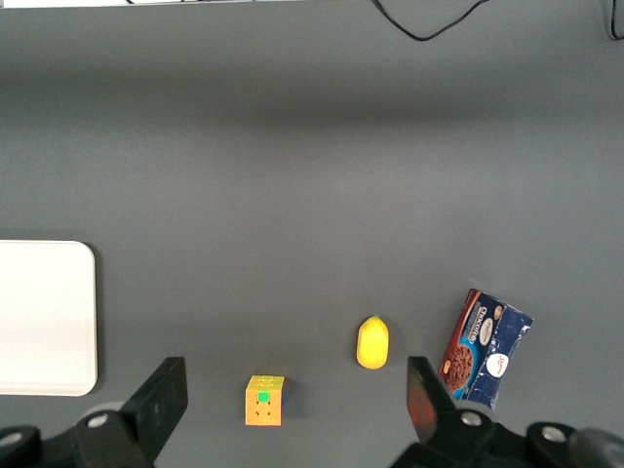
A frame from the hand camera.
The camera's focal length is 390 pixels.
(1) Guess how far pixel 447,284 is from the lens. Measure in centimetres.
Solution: 59.7 centimetres
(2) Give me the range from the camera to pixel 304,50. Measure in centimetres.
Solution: 58.6 centimetres
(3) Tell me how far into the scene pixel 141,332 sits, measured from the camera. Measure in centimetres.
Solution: 62.4 centimetres
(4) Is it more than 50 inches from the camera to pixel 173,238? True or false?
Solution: False
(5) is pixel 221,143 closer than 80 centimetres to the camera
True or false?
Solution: True
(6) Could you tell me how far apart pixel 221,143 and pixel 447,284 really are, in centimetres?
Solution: 41.0 centimetres
